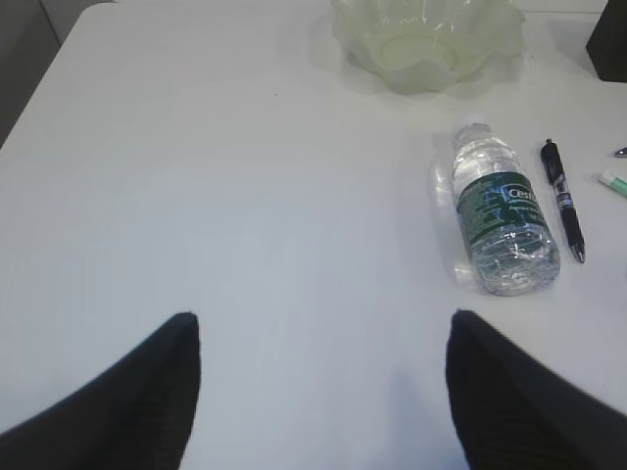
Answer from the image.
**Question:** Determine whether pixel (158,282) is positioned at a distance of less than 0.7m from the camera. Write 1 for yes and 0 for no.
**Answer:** 1

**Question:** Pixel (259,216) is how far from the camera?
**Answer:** 0.43m.

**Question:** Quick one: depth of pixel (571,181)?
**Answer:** 0.46m.

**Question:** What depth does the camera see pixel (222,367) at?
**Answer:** 0.35m.

